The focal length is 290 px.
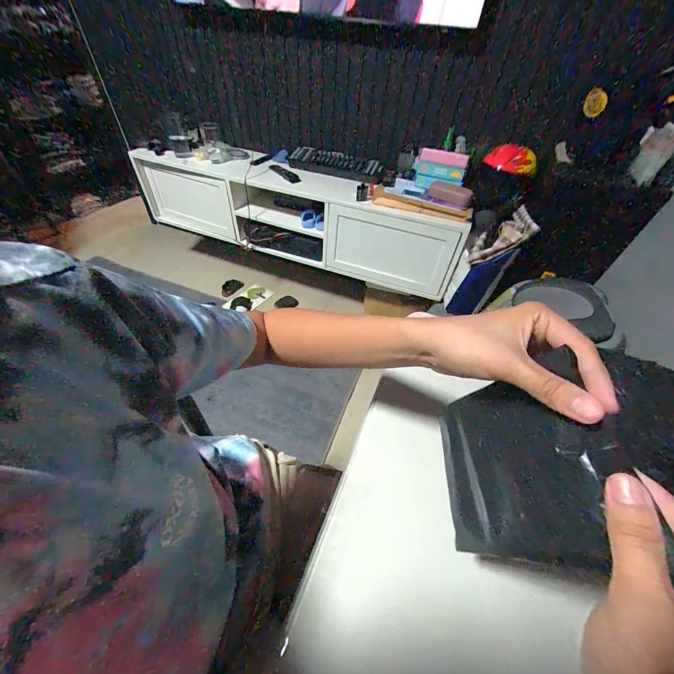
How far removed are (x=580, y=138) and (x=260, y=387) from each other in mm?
1508

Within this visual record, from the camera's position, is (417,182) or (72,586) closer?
(72,586)

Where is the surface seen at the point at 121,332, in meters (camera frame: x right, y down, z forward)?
(-0.148, -0.003, 0.199)

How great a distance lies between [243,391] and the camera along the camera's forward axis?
4.119 feet

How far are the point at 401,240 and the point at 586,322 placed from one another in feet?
2.268

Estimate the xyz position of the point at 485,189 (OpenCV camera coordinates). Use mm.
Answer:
(574, -572, 1123)

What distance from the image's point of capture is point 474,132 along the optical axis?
3.761ft

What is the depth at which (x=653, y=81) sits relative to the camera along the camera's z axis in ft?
2.824

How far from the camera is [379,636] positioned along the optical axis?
26.9cm

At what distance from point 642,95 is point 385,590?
4.766 ft

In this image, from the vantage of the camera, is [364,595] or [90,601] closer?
[90,601]

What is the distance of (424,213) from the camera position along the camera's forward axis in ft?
3.680

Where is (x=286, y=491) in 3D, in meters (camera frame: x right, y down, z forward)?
(-0.081, 0.249, 0.466)

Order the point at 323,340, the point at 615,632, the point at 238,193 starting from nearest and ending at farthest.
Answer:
the point at 615,632
the point at 323,340
the point at 238,193

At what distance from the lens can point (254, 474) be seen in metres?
0.473

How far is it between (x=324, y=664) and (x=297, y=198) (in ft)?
4.474

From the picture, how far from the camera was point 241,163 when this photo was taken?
1377 mm

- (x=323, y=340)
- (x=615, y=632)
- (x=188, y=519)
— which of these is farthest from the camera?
(x=323, y=340)

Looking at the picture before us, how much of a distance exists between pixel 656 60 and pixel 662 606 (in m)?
1.387

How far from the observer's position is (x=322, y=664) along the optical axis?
0.259 meters

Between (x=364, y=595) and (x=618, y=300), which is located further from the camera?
(x=618, y=300)

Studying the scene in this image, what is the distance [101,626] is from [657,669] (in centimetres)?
30.6

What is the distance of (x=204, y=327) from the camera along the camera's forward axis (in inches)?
11.02
